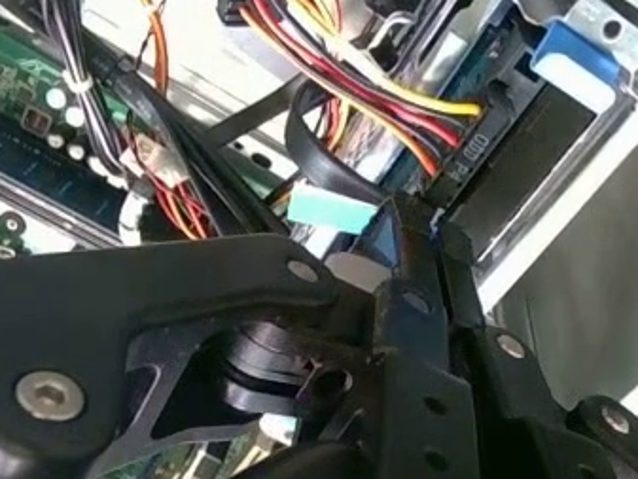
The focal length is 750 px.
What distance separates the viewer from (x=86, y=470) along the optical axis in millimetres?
70

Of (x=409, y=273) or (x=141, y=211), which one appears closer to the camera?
(x=409, y=273)

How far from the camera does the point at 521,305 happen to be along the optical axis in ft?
0.986

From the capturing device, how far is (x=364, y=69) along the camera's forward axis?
157 mm

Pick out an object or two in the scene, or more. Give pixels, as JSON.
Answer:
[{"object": "black wire plug", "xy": [472, 154]}]

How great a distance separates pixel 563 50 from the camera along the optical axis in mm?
139

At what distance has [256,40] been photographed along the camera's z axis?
12.16 inches

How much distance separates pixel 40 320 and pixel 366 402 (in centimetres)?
3.9

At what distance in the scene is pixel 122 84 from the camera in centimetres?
25.7

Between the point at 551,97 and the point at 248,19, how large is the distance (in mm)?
68

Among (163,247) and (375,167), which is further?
(375,167)

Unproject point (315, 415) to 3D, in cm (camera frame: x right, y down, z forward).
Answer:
(0.0, 2.5, 10.6)

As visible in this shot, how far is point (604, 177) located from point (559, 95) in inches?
0.79

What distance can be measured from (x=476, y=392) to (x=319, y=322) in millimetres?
26

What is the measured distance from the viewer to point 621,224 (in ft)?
0.846

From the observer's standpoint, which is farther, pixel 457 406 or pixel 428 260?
pixel 428 260

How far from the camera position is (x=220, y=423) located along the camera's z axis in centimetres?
11.2

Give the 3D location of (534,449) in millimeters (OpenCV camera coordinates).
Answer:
(28, 27, 93)
